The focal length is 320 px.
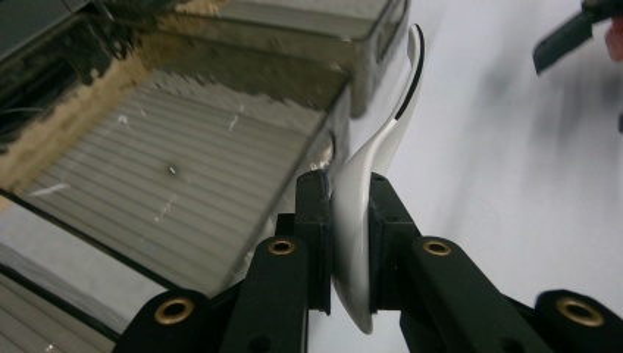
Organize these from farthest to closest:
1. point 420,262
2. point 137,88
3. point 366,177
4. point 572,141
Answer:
point 137,88 > point 572,141 > point 366,177 > point 420,262

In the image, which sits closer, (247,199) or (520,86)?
(247,199)

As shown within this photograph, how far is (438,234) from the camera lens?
0.695 feet

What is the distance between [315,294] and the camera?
80mm

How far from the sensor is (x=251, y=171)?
256mm

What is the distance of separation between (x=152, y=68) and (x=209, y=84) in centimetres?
6.7

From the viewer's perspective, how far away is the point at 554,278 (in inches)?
7.47

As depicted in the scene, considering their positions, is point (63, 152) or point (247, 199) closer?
point (247, 199)

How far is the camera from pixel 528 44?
0.989 ft

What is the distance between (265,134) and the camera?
27.6 centimetres

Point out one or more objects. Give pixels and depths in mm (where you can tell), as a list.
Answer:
- ribbed bin floor (184,169): 264 mm
- utensil (397,125)

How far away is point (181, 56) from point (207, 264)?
0.169 meters

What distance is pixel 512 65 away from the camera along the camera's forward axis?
0.289m

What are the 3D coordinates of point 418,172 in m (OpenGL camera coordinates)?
(0.080, 0.003, -0.239)

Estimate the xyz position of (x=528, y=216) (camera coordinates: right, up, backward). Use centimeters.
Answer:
(14.5, -2.7, -21.2)

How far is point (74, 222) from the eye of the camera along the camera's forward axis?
0.810 ft

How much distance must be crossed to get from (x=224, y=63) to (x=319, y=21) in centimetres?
16.7

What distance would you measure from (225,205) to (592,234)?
248 millimetres
